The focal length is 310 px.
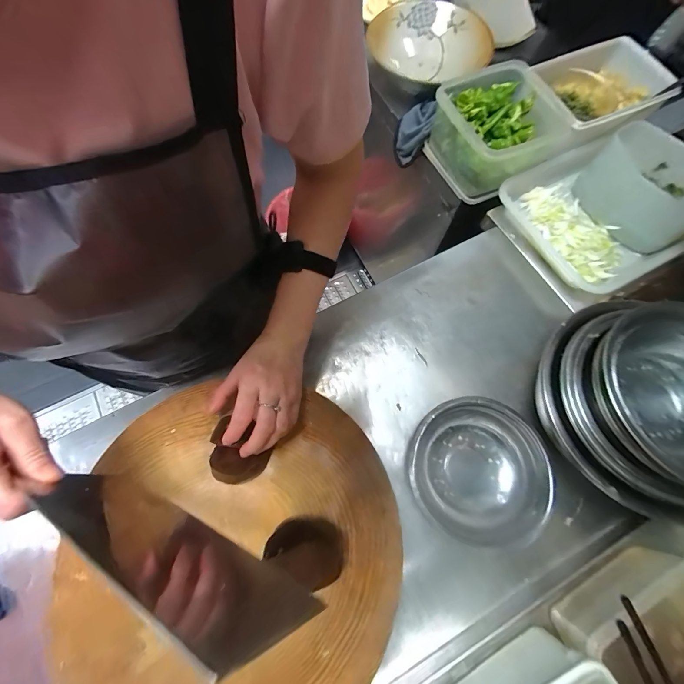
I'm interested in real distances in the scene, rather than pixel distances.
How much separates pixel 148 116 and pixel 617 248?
722mm

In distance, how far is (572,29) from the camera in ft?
2.358

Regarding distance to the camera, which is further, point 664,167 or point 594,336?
point 664,167

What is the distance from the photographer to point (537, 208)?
60.5 centimetres

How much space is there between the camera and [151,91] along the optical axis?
0.158 meters

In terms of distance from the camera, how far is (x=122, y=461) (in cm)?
36.1

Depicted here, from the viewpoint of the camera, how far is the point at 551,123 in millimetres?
576

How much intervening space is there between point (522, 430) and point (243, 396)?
370 mm

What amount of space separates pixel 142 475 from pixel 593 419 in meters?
0.523

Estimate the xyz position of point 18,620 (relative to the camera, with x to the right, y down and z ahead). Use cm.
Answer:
(-41.1, 35.3, 39.9)

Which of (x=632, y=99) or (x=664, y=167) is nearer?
(x=664, y=167)

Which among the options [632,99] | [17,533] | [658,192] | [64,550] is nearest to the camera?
[64,550]

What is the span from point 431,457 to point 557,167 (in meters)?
0.561

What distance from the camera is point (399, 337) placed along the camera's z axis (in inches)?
20.58

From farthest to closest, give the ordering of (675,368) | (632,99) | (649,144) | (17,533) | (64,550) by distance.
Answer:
(632,99), (649,144), (17,533), (675,368), (64,550)

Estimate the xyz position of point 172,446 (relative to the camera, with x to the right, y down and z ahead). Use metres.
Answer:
(-0.199, 0.122, 0.369)

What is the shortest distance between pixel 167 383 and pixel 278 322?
243mm

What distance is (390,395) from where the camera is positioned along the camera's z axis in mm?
495

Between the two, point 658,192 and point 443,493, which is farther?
point 658,192

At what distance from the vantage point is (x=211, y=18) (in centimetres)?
15.1

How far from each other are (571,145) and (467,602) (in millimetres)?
745

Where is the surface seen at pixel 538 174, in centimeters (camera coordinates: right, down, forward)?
(36.0, -30.7, 57.7)

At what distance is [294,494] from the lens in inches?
13.95
